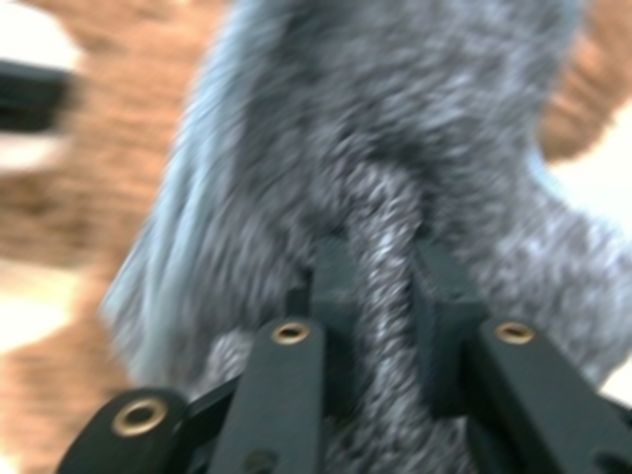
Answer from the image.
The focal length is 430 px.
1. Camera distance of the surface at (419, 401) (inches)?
3.3 in
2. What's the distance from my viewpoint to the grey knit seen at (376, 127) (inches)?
3.8 in
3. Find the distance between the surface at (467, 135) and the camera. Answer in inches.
3.8 in
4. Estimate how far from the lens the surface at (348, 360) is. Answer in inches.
3.0 in
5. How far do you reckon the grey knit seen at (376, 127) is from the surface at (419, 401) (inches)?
2.3 in
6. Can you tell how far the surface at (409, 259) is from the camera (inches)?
3.6 in
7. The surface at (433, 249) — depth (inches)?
3.6 in
